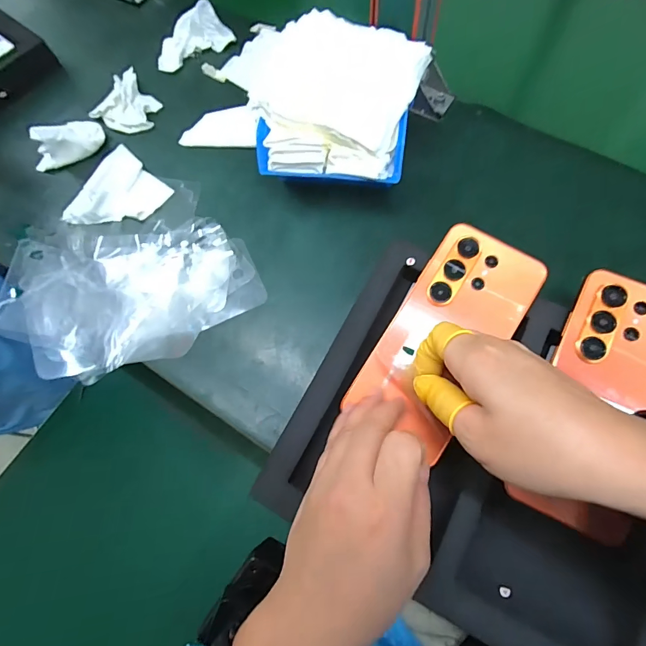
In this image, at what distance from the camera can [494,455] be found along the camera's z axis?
17.5cm

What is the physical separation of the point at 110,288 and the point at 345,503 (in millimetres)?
276

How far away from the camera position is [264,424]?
29.4cm

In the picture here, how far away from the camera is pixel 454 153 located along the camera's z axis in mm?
361

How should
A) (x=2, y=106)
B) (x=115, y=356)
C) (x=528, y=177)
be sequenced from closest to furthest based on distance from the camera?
(x=115, y=356) < (x=528, y=177) < (x=2, y=106)

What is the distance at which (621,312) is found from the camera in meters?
0.25

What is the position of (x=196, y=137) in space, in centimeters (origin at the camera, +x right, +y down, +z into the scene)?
(-13.1, -19.3, 41.2)

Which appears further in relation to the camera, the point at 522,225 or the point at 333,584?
the point at 522,225

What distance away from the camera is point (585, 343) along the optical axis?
255 millimetres

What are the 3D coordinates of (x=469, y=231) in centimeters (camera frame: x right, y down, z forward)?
(11.1, -6.8, 28.3)

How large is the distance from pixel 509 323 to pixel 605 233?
150 millimetres

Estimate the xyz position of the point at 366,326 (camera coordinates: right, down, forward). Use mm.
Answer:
(33, 3, 282)

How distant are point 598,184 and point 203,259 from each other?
1.215 ft

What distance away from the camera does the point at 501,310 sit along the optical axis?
26.9 centimetres

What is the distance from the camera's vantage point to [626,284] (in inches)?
10.06

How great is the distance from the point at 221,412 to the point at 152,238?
0.18m

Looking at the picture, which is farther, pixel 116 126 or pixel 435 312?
pixel 116 126

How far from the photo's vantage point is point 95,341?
1.031 ft

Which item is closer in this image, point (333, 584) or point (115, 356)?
point (333, 584)

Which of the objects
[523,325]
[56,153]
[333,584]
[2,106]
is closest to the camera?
[333,584]

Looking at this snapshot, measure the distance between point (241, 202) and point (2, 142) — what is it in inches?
11.50

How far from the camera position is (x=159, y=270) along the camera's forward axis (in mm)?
352

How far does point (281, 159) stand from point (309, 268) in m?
0.09
